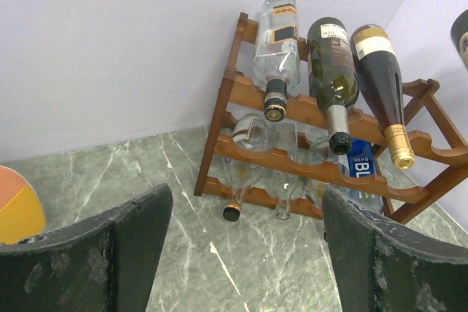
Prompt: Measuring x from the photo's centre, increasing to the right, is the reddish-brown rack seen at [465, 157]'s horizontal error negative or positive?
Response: positive

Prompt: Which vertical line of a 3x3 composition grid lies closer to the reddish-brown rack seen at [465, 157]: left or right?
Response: right

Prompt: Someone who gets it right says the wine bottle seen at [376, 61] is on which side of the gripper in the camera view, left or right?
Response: right

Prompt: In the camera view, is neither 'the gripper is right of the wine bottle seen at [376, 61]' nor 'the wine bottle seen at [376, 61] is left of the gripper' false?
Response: no

